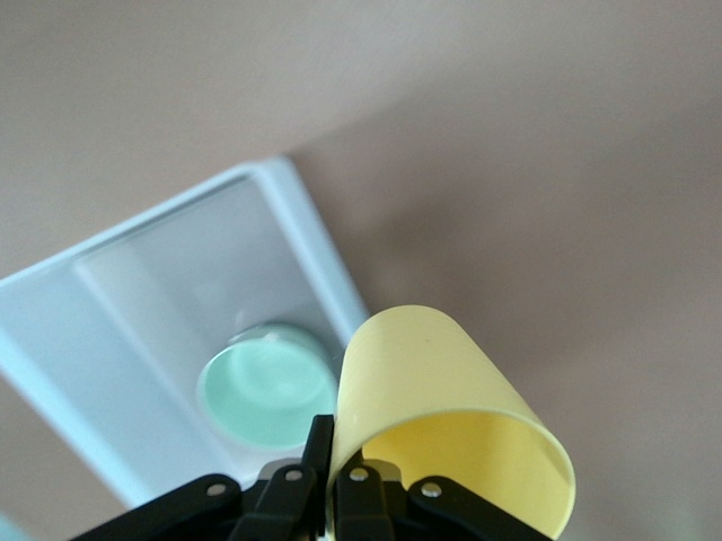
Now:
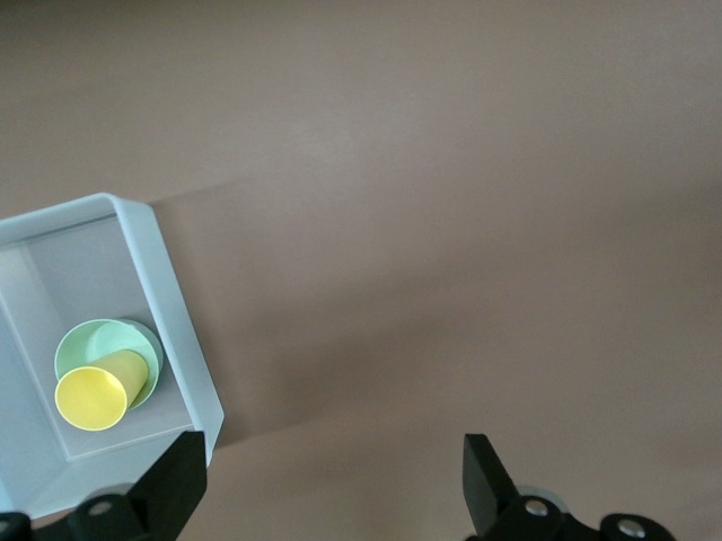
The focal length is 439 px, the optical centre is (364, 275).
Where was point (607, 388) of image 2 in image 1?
out of view
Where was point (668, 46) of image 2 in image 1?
out of view
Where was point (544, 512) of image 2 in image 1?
on the gripper
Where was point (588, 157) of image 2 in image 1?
out of view
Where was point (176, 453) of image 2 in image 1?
on the gripper
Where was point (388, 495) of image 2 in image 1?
[622, 490]
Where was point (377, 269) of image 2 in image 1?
[635, 214]
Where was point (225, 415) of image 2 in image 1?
hidden
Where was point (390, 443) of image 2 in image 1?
[631, 436]
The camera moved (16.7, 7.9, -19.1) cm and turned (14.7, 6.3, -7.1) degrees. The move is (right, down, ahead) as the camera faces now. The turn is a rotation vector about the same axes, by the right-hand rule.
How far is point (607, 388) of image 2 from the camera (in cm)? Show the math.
In image 1: out of view, so can't triangulate
Depth by eye ≈ 61.8 cm
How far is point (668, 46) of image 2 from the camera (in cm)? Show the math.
In image 1: out of view, so can't triangulate
Depth by eye ≈ 54.9 cm
